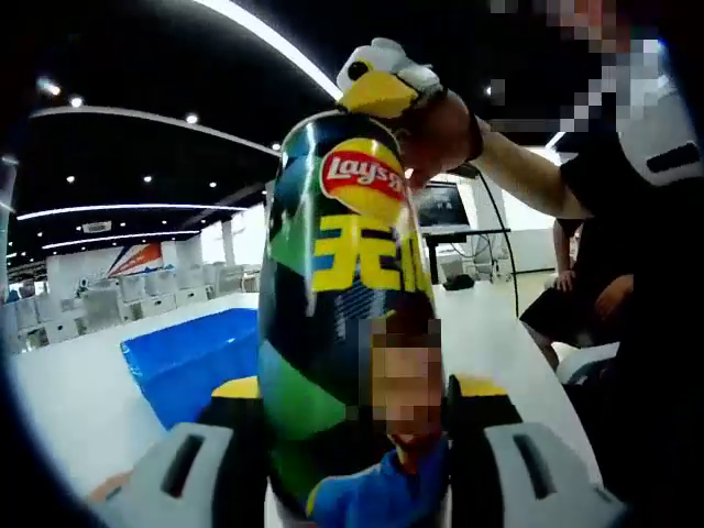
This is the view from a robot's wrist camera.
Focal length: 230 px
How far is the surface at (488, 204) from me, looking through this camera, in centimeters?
419 cm
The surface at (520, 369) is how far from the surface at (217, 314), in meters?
0.45 m
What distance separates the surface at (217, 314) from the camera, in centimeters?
34 cm
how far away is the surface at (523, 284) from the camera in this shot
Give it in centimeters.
312 cm
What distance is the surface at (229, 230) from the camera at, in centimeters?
541 cm
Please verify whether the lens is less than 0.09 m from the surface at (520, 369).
No
